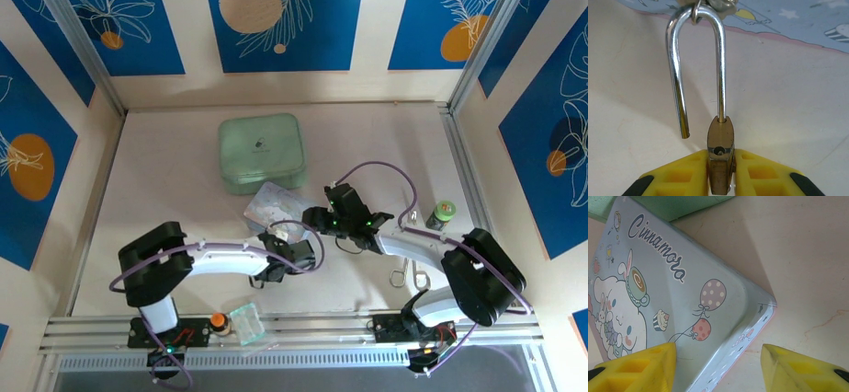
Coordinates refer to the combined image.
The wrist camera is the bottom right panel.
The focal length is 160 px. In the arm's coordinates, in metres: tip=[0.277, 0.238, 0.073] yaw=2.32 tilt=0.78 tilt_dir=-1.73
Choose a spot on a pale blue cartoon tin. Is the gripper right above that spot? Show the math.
Pale blue cartoon tin: at (669, 278)
Going straight down, the gripper lands at: (719, 351)
Offset right in the image ≈ -0.028 m
Offset up in the image ≈ 0.044 m
Image right, in the arm's axes = (cos(yaw), sin(yaw)) = (cos(2.32), sin(2.32)) = (-0.681, 0.732)
Image up, in the arm's axes = (-sin(yaw), cos(yaw)) = (-0.732, -0.681)
Move = offset right · image right + offset up · image up = -0.028 · (-0.681, 0.732) + 0.044 · (-0.732, -0.681) = (-0.013, -0.050) m
Target = tip + move = (0.277, 0.238) + (-0.013, -0.050) = (0.264, 0.188) m
Distance to move = √((-0.013)² + (-0.050)²) = 0.052 m
Lined up (within 0.02 m)? 0.052 ≥ 0.02, so no
